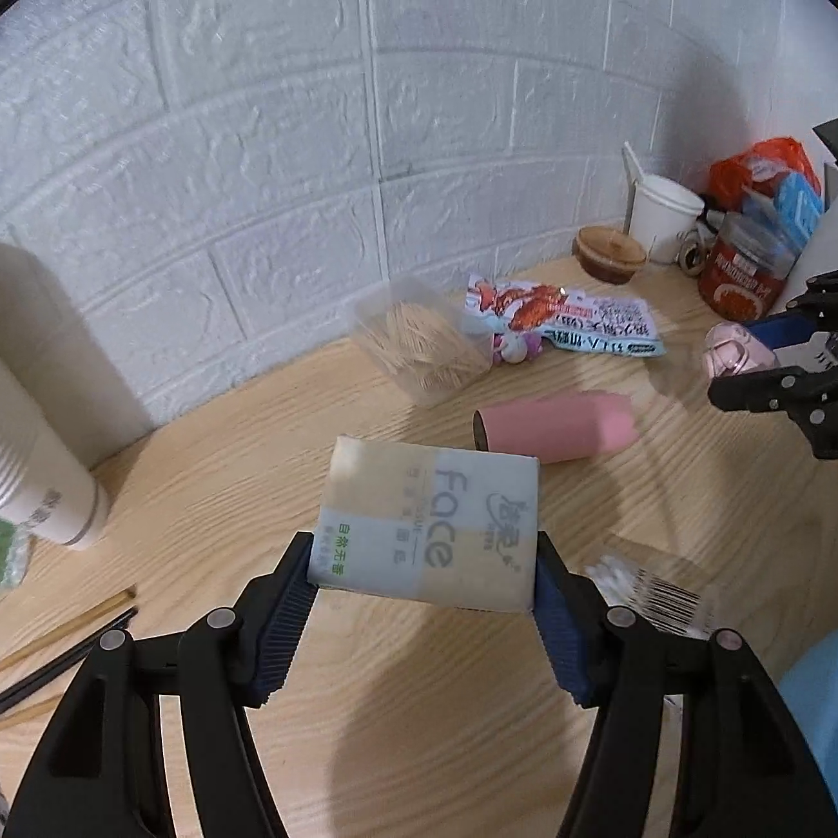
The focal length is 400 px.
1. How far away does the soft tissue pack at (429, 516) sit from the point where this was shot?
It's about 0.103 meters away.
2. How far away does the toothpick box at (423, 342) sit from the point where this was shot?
It's about 0.258 meters away.
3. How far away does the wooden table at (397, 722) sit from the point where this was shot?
It's about 0.143 meters away.
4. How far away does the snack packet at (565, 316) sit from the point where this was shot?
It's about 0.276 meters away.
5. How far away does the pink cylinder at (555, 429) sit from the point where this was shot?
It's about 0.199 meters away.
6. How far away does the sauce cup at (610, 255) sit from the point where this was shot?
It's about 0.299 meters away.
